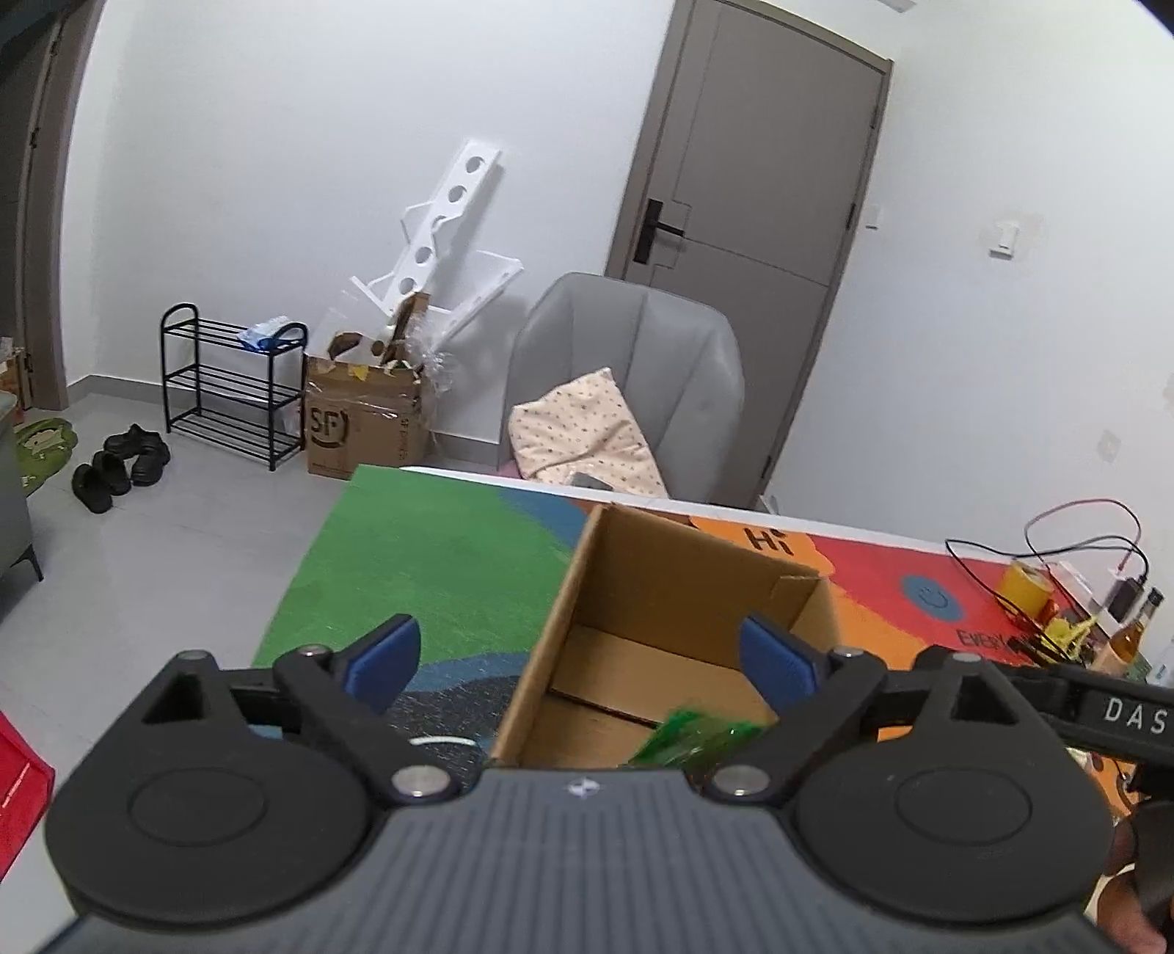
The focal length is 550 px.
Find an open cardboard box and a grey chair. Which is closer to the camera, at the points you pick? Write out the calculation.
Open cardboard box: at (624, 558), depth ≈ 35.5 cm
Grey chair: at (632, 366), depth ≈ 113.3 cm
Comparison: 35.5 < 113.3
Closer: open cardboard box
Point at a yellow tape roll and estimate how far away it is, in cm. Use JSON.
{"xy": [1028, 584], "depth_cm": 53.5}
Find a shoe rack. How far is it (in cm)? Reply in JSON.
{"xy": [228, 381], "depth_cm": 188.6}
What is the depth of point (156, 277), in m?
1.643
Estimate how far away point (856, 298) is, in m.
1.734
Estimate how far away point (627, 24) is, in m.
1.387
